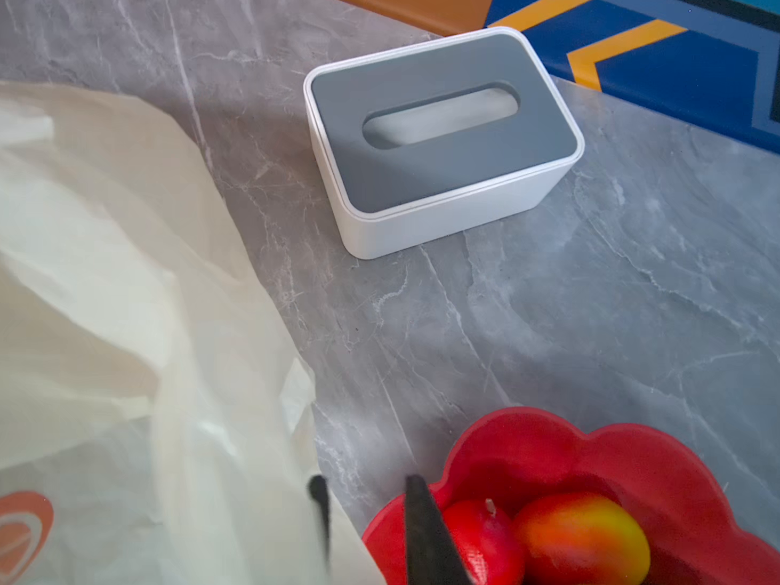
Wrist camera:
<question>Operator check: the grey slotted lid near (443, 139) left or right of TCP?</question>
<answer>right</answer>
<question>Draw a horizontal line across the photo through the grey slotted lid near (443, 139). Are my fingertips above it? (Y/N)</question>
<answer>N</answer>
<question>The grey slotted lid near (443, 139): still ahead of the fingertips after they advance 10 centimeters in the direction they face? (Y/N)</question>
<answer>Y</answer>
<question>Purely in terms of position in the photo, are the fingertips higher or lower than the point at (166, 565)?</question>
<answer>higher</answer>
